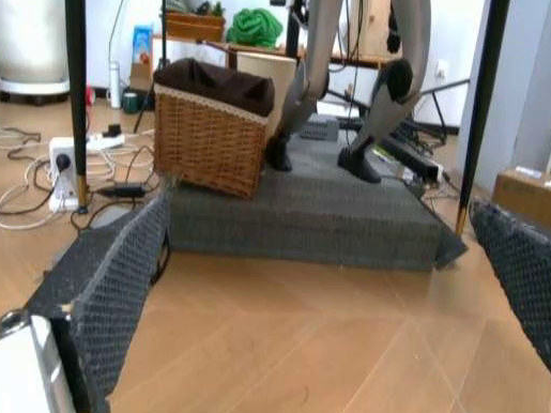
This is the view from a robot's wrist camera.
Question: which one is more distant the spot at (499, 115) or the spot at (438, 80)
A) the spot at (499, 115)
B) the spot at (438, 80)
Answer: B

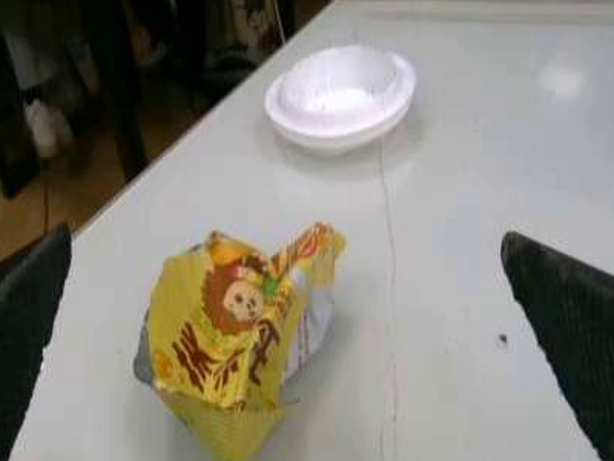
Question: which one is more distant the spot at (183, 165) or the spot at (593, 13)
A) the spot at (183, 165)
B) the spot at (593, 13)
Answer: B

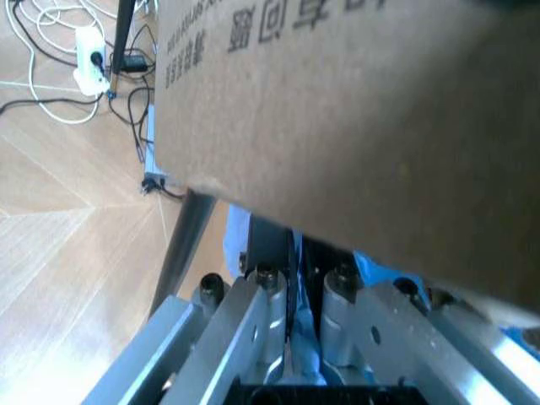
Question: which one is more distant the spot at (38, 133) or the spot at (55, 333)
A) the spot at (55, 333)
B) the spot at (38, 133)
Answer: B

